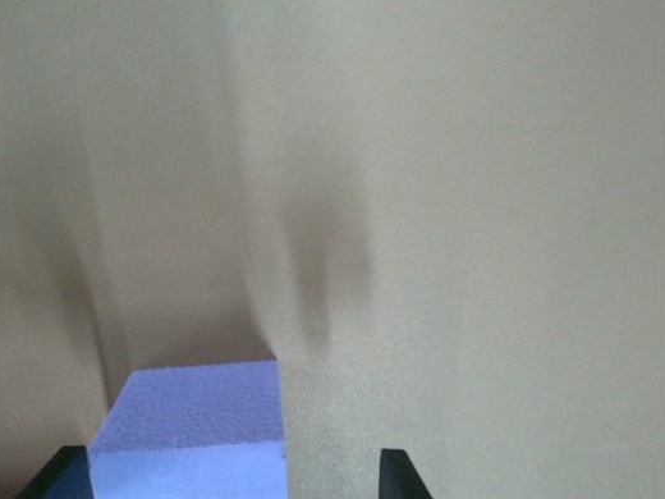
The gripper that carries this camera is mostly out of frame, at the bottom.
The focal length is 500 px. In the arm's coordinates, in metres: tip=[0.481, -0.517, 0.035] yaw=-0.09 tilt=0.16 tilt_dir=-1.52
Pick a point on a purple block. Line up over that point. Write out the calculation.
Purple block: pixel (188, 451)
Going straight down, the gripper lands at: (233, 477)
Offset right in the picture ≈ -0.012 m
Offset up in the picture ≈ 0.022 m
Picture right, in the arm's axes = (cos(yaw), sin(yaw)) = (cos(-0.09), sin(-0.09)) = (0.996, -0.090)
Picture up, in the arm's axes = (-sin(yaw), cos(yaw)) = (0.090, 0.996)
Move = offset right × picture right + offset up × picture up = -0.012 × (0.996, -0.090) + 0.022 × (0.090, 0.996) = (-0.010, 0.023) m
Target = tip + move = (0.481, -0.517) + (-0.010, 0.023) = (0.471, -0.494) m
Length of the move = √((-0.010)² + 0.023²) = 0.025 m
Lined up before the move (within 0.02 m)? 0.025 ≥ 0.02, so no
